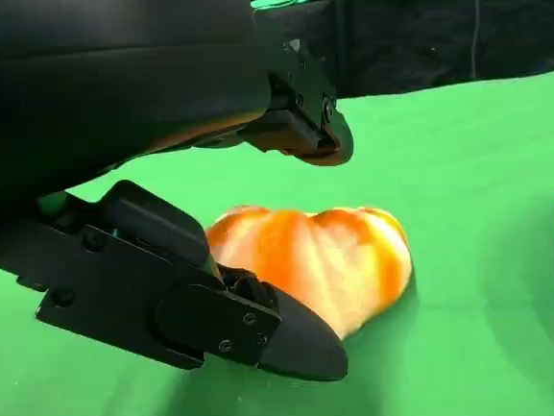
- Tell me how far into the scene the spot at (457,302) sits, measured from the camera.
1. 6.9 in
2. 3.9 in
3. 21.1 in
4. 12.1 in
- 1
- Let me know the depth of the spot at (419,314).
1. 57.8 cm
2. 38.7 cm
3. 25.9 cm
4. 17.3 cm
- 4
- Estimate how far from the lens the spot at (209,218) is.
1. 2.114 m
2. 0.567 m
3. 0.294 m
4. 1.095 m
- 3
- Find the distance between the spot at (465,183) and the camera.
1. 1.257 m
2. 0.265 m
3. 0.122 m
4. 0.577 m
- 2
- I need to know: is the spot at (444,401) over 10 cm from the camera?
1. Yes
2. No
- 1
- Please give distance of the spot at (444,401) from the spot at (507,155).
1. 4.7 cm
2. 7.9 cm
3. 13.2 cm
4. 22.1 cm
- 4
